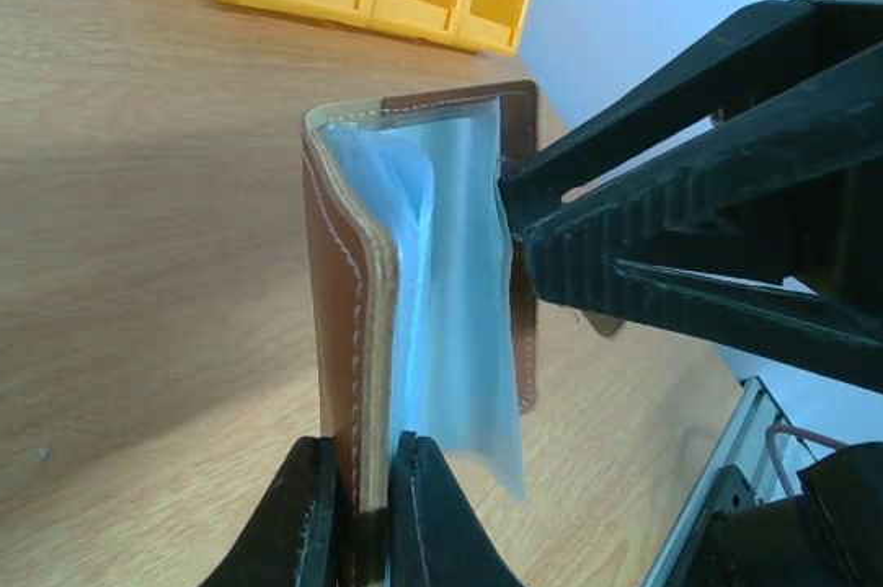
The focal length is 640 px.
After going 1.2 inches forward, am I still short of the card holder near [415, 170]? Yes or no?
yes
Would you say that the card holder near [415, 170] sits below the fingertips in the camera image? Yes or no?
no
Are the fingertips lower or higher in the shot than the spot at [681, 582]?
higher
